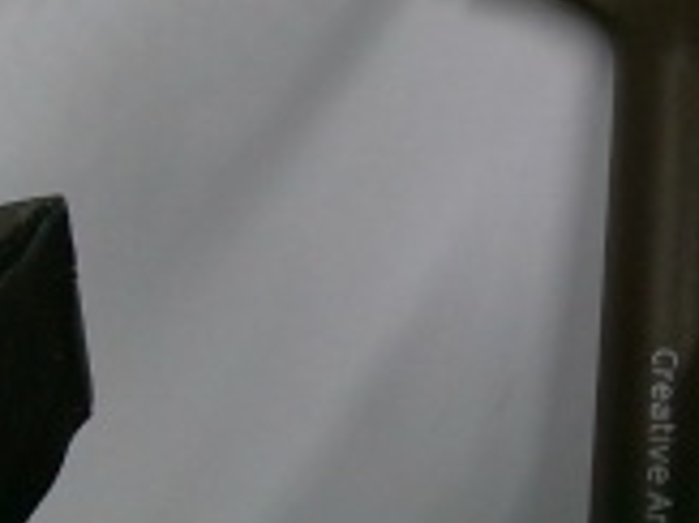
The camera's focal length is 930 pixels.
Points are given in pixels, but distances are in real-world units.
Q1. I'm wondering how far point (589, 310) is from point (349, 259).
A1. 3.8 centimeters

Q2. i need the depth for point (349, 259)
A2. 14.6 centimeters

Q3. how much farther is point (448, 229) compared to point (602, 400)
A3. 2.1 centimeters

Q4. In three-dimensional space, how far apart are point (272, 353) and point (499, 242)?
A4. 3.9 centimeters

Q5. How far into the scene is point (306, 207), counting from the camera?
A5. 14.8 centimeters

Q6. Point (499, 242) is how far from the camera?
A6. 14.3 centimeters

Q7. Straight-line distance, point (448, 229) to point (602, 400)?
A7. 3.7 centimeters

Q8. Report the depth value at point (589, 310).
A8. 13.9 centimeters

